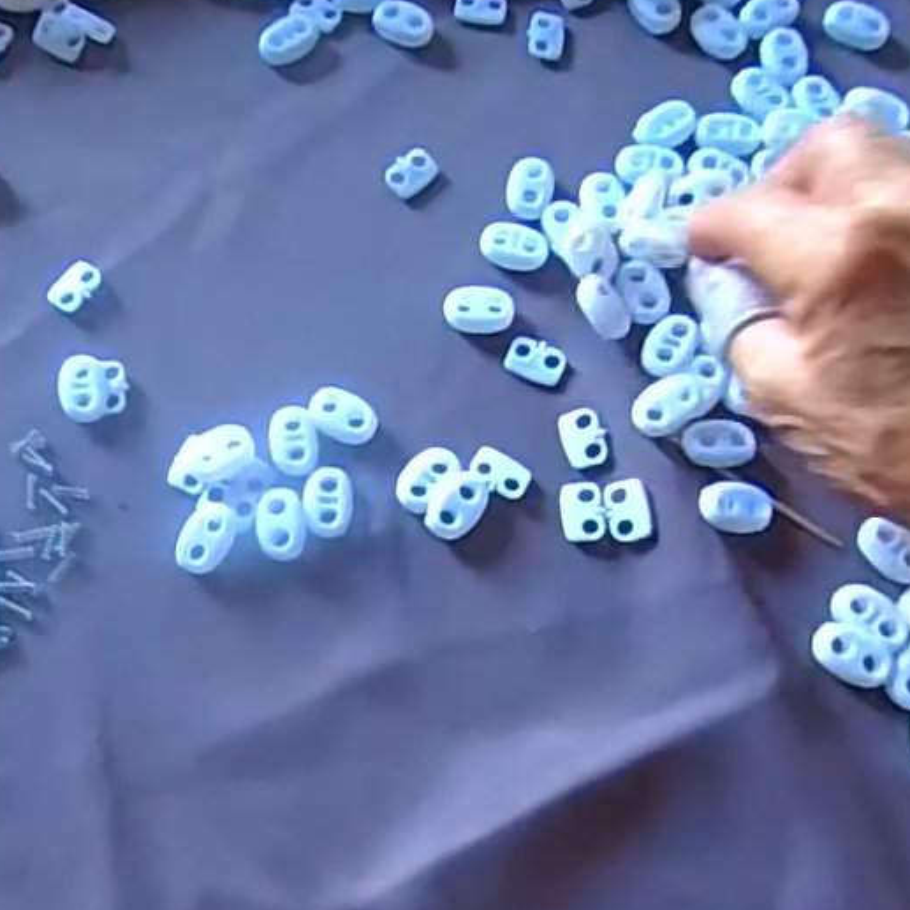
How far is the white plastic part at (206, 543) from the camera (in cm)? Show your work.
Edge pixels: (226, 505), (185, 571)
Real size ≈ 2.4 cm
Size in the image = sqrt((226 - 185)^2 + (571 - 505)^2) = 78 px
Focal length ≈ 1020 px
Distance = focal length * real size / size in the image = 1020 * 2.4 / 78 = 31.4 cm
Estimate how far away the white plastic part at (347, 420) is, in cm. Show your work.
Edge pixels: (310, 415), (376, 415)
Real size ≈ 2.1 cm
Size in the image = 376 - 310 = 66 px
Distance = focal length * real size / size in the image = 1020 * 2.1 / 66 = 32.5 cm
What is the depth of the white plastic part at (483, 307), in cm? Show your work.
Edge pixels: (442, 310), (515, 310)
Real size ≈ 2.4 cm
Size in the image = 515 - 442 = 73 px
Distance = focal length * real size / size in the image = 1020 * 2.4 / 73 = 33.5 cm
